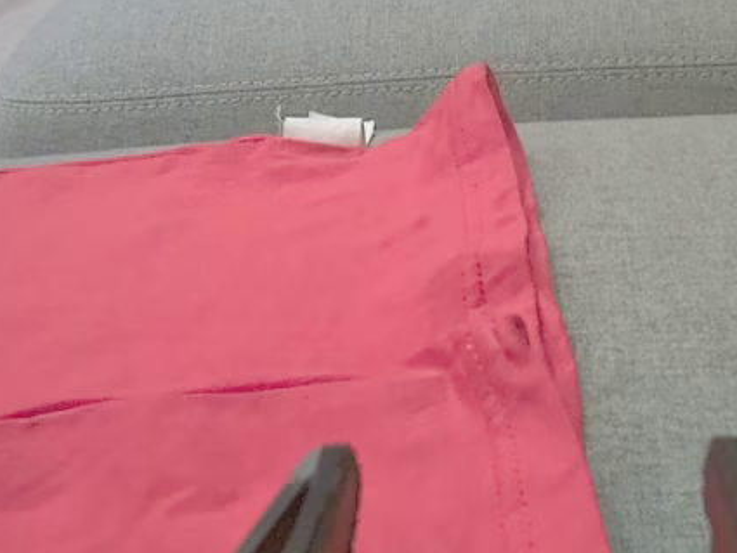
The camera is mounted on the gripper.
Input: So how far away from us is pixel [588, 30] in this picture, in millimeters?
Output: 448 mm
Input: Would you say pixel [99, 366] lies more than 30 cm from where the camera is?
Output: no
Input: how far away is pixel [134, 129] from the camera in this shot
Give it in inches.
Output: 19.4 in
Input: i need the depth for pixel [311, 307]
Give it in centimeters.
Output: 21.8 cm
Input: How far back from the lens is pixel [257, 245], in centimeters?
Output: 24.8 cm
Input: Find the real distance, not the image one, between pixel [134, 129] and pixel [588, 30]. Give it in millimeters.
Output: 244 mm
